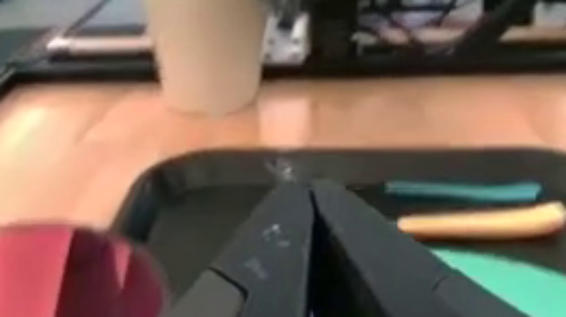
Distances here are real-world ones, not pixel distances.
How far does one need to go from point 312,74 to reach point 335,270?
2.294 feet

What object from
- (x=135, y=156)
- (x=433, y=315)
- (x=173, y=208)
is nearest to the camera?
(x=433, y=315)

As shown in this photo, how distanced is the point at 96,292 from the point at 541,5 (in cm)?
85.6

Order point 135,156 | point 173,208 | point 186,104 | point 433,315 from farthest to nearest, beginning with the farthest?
point 186,104, point 135,156, point 173,208, point 433,315

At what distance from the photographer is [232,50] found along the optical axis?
0.664m

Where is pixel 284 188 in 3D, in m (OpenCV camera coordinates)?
(0.000, 0.004, 0.101)

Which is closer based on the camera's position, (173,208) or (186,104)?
(173,208)

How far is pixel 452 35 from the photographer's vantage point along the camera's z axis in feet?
2.630

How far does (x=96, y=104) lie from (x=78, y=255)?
53.9 cm

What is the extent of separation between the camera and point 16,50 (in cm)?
333.4

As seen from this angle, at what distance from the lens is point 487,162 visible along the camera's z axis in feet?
1.839

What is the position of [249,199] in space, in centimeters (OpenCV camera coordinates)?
(-2.7, 3.1, 54.4)

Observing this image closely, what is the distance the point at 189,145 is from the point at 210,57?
0.091 metres

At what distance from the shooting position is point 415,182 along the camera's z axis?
556 millimetres

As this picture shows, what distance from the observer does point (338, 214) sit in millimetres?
93

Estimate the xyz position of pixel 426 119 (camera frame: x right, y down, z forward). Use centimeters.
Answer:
(13.4, -3.8, 66.4)

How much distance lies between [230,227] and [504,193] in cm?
20.2

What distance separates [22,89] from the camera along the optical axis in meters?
0.773

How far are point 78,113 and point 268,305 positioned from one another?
67.8 centimetres

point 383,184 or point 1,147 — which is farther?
point 1,147

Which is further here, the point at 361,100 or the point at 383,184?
the point at 361,100

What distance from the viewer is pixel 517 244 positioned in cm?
47.3

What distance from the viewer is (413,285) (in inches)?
2.86
